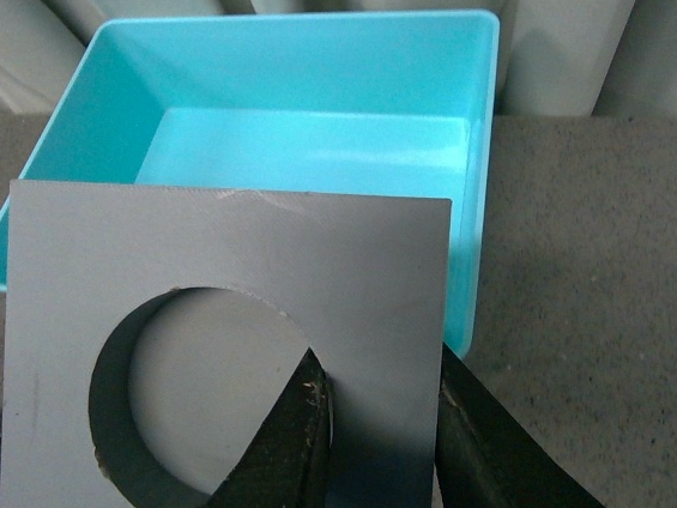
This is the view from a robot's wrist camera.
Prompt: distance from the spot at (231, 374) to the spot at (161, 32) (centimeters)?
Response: It's about 37.2 centimeters.

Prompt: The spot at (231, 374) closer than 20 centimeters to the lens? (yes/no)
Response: Yes.

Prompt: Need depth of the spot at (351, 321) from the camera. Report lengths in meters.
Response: Somewhere near 0.085 meters.

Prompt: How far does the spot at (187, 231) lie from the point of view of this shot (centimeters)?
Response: Roughly 9.0 centimeters from the viewpoint.

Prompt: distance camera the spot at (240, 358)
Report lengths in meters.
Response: 0.100 meters from the camera.

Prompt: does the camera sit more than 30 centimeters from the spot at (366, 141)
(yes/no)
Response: Yes.

